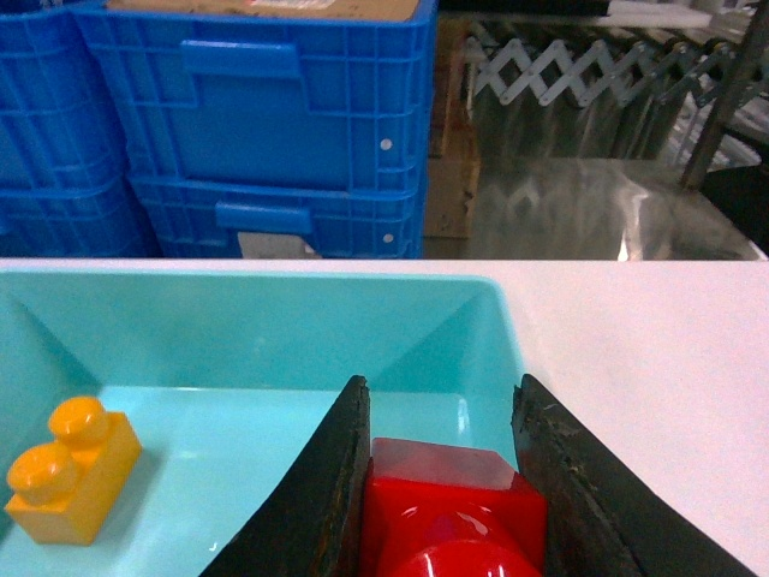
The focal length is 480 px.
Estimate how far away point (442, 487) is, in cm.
7.8
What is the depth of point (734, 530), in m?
0.281
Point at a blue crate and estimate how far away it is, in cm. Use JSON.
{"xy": [314, 105], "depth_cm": 44.5}
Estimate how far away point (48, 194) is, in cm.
48.4
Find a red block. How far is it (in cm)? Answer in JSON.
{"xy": [449, 511], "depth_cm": 7.5}
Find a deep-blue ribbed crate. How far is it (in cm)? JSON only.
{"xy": [63, 141], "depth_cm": 45.8}
